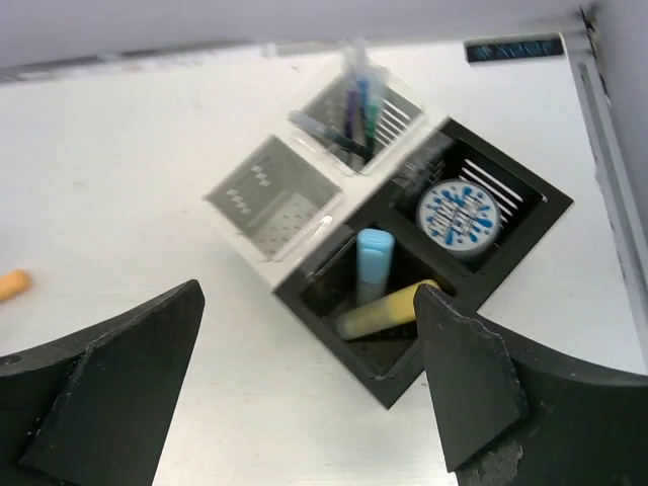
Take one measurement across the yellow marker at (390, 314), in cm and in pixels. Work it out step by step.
True span ≈ 2.3 cm
Edge pixels: (383, 297), (395, 326)
Apparent span = sqrt((395 - 383)^2 + (326 - 297)^2) = 31 px
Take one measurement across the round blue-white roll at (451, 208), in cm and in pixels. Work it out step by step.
True span ≈ 6.4 cm
Edge pixels: (428, 190), (493, 241)
Apparent span = sqrt((493 - 428)^2 + (241 - 190)^2) = 83 px
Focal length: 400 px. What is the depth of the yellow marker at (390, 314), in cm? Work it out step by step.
Distance = focal length * true span / apparent span = 400 * 2.3 / 31 = 29.7 cm
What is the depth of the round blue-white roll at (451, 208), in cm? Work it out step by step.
Distance = focal length * true span / apparent span = 400 * 6.4 / 83 = 30.8 cm
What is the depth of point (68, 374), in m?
0.07
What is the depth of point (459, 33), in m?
0.50
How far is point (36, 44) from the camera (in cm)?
55.2
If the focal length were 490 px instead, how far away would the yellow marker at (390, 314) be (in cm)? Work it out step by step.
Distance = focal length * true span / apparent span = 490 * 2.3 / 31 = 36.4 cm
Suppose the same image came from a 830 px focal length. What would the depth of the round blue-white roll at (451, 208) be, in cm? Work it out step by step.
Distance = focal length * true span / apparent span = 830 * 6.4 / 83 = 64.0 cm
